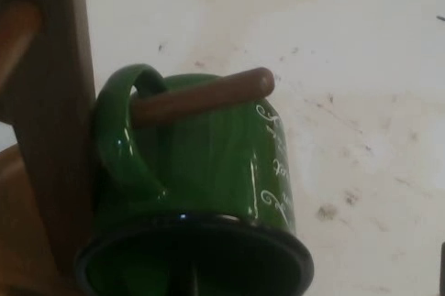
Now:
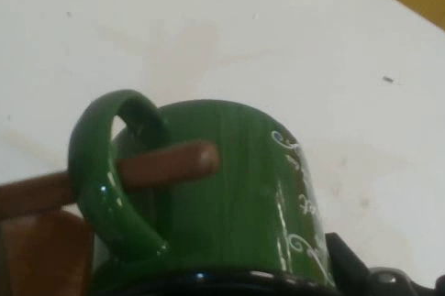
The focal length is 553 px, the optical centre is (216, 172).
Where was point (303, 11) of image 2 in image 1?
out of view
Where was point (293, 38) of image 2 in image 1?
out of view
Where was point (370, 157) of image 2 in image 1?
[420, 93]
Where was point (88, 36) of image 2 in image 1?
out of view
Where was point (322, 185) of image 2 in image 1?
[373, 120]
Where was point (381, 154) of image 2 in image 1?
[431, 91]
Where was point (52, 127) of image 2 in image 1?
hidden
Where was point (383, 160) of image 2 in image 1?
[433, 97]
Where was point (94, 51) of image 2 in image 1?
out of view
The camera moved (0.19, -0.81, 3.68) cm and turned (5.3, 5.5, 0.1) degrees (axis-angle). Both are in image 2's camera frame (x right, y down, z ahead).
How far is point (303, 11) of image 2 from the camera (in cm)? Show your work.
Same point in image 1: out of view, so can't triangulate
Estimated depth ~ 44.8 cm
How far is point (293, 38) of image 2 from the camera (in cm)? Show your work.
Same point in image 1: out of view, so can't triangulate
Estimated depth ~ 42.6 cm
